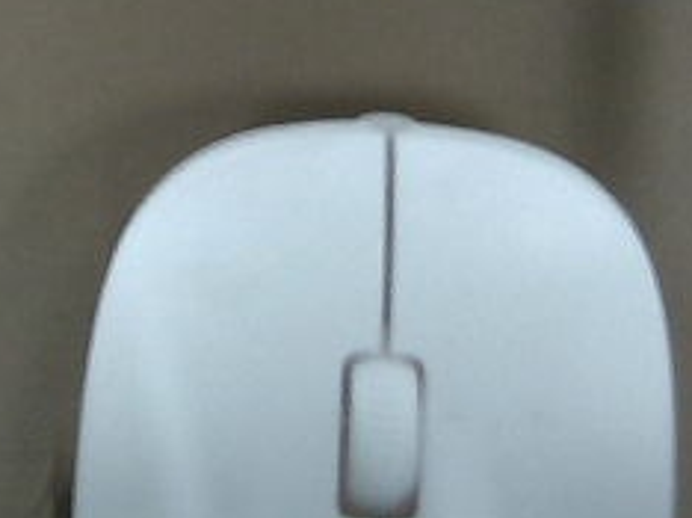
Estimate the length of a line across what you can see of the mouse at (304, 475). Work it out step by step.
Actual span ~ 5.7 cm
Edges: (75, 475), (672, 475)
Apparent span = 672 - 75 = 597 px
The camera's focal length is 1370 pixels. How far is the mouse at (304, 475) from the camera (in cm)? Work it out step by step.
Depth = focal length * actual span / apparent span = 1370 * 5.7 / 597 = 13.1 cm
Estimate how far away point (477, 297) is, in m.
0.130
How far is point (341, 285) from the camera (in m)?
0.130
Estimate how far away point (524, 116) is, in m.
0.141
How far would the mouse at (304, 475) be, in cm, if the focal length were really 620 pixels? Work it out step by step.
Depth = focal length * actual span / apparent span = 620 * 5.7 / 597 = 5.9 cm
